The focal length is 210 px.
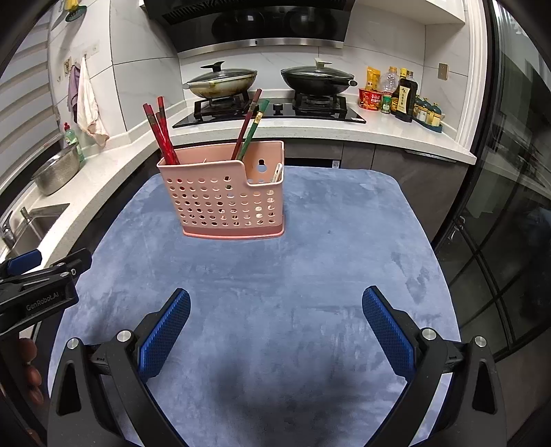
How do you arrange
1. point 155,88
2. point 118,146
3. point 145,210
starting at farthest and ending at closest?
point 155,88 > point 118,146 > point 145,210

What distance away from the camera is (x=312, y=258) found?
12.99 inches

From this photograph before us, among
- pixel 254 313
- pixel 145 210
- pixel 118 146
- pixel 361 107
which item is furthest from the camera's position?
pixel 361 107

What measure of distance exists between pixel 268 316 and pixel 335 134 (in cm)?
60.2

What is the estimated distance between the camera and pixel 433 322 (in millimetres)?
232

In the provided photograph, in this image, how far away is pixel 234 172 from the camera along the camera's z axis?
0.272 m

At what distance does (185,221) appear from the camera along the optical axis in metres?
0.353

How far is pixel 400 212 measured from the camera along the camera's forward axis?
403mm

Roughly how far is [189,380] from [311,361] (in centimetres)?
15.3

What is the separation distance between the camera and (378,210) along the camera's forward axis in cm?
40.8

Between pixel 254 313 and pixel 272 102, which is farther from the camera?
pixel 272 102

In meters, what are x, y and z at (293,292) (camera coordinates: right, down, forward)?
(0.024, 0.086, 0.290)

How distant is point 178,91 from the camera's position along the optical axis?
95.0 cm

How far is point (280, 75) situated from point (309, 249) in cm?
108.1

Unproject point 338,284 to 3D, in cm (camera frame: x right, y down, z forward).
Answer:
(9.0, 7.8, 29.4)

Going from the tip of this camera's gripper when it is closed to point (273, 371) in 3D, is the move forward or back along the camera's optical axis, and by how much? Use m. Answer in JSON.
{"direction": "forward", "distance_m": 0.084}

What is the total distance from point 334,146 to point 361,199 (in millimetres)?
331

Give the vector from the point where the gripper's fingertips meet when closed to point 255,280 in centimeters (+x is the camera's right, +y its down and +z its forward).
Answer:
(-3.3, 3.5, 17.6)

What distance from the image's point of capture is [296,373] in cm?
21.0

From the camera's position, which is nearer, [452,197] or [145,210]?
[145,210]

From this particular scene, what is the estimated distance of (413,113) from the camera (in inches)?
34.09

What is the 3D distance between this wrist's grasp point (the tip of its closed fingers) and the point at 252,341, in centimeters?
15.5

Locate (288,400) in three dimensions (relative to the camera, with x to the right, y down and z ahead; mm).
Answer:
(13, 193, 186)

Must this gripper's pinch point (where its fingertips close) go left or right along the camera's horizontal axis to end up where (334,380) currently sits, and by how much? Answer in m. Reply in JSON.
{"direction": "right", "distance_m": 0.067}

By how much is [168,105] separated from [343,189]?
102.1cm

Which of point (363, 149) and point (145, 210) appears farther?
point (363, 149)

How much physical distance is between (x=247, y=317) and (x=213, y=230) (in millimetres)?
162
